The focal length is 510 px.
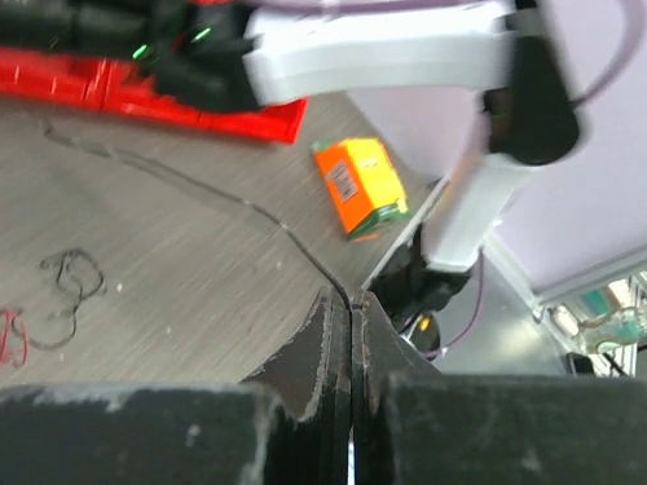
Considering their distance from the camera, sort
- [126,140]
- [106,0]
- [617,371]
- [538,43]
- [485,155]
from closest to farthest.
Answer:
[538,43] < [106,0] < [485,155] < [126,140] < [617,371]

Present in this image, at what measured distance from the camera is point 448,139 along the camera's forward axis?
867mm

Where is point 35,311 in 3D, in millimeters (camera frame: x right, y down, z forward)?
(-246, 59, 452)

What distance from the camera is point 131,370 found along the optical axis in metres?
0.476

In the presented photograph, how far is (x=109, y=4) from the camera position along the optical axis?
13.37 inches

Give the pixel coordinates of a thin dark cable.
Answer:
(228, 194)

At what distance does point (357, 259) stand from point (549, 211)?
14.19 inches

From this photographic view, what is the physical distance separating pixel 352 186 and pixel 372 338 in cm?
59.7

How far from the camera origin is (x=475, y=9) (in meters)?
0.328

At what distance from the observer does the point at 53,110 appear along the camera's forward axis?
1.772 ft

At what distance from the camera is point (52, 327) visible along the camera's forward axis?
454mm

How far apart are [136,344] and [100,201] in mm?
152

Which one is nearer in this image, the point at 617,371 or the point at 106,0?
the point at 106,0

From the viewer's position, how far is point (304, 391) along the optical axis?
73mm

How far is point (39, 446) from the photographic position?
0.107 feet

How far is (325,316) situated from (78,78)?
1.801ft

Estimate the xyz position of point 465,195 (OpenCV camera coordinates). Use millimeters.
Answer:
(133, -44, 468)

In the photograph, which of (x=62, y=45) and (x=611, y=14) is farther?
(x=611, y=14)
